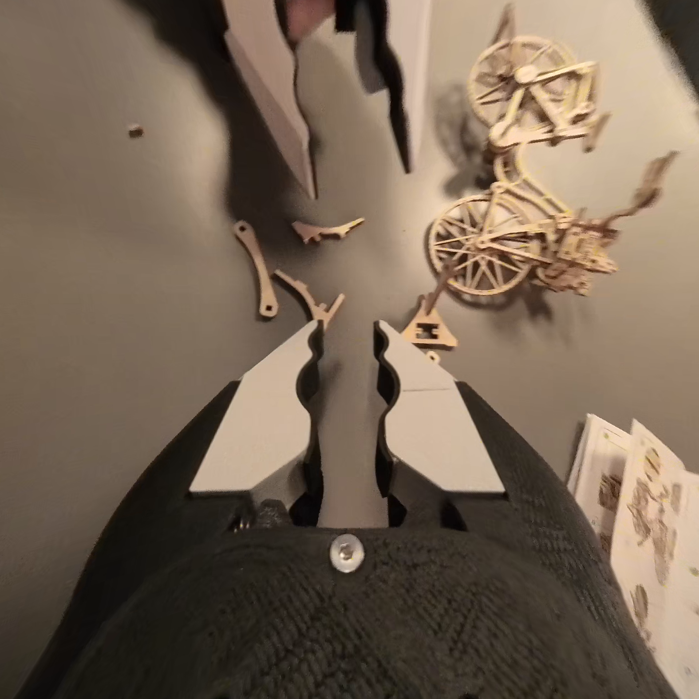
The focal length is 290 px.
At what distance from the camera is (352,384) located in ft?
0.541

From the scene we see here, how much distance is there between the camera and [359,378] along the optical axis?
0.547ft

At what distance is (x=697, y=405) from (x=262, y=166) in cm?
35.3

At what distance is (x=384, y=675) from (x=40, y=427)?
167 millimetres

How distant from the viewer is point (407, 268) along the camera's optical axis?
18.6 centimetres

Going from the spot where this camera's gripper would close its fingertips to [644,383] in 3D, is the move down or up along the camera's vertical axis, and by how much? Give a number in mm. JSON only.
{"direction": "down", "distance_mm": 38}

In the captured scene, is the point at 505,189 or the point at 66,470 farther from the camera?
the point at 505,189

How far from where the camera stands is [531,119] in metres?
0.197

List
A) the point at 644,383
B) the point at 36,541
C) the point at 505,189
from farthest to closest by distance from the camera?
the point at 644,383 → the point at 505,189 → the point at 36,541

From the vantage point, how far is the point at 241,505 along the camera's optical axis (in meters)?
0.062

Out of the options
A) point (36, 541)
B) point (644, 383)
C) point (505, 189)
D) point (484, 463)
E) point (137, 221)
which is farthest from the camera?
point (644, 383)

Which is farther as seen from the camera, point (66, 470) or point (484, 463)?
point (66, 470)

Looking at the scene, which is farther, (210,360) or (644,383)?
(644,383)

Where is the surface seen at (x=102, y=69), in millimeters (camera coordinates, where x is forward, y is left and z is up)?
(163, 137, 155)

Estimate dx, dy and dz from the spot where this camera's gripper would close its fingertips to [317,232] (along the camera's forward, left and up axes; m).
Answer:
(0.020, 0.019, 0.056)

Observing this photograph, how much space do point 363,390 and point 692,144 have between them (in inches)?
15.96

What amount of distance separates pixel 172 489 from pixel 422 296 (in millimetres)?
159

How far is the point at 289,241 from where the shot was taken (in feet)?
0.562

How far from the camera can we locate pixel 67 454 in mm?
129

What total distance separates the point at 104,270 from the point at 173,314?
0.039 meters

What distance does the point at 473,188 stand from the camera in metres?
0.210

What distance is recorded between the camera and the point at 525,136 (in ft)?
0.624

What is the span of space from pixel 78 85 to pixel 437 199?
0.215 m

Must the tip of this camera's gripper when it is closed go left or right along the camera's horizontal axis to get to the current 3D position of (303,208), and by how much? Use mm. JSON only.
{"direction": "left", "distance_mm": 28}

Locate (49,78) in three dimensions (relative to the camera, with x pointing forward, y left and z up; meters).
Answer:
(0.155, 0.159, 0.144)

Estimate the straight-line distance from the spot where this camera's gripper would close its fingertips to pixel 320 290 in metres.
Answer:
0.032

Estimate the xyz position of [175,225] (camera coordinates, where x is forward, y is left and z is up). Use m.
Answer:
(0.158, 0.094, 0.067)
